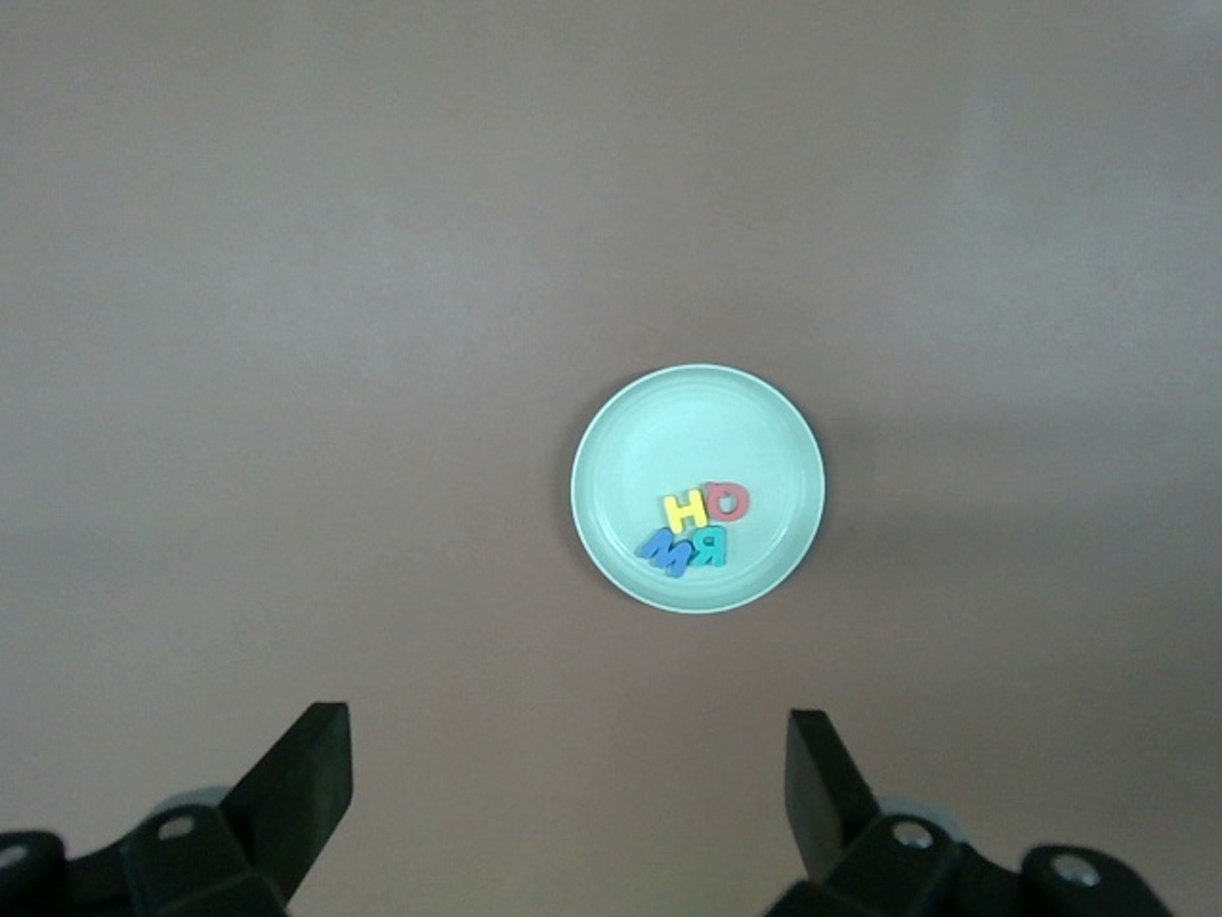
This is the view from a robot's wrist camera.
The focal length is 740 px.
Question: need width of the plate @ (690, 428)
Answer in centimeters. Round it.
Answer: 20 cm

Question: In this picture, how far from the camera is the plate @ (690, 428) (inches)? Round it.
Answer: 24 in

